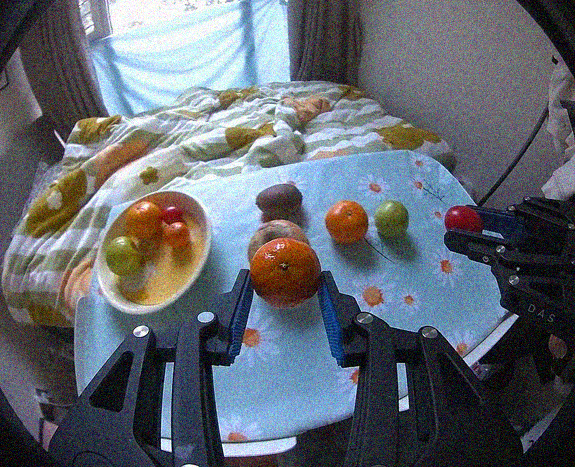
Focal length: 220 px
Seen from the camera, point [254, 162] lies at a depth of 56.5 centimeters.
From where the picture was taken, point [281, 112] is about 77.9 centimeters away.
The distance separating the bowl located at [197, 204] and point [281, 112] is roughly 62.4 centimeters.
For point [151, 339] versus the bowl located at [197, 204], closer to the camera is point [151, 339].
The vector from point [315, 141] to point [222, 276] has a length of 64.7 centimeters.
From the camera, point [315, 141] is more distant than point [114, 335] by 56.7 centimeters.
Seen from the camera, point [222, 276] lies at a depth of 27.2 centimeters.
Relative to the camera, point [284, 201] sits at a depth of 31.0 centimeters.
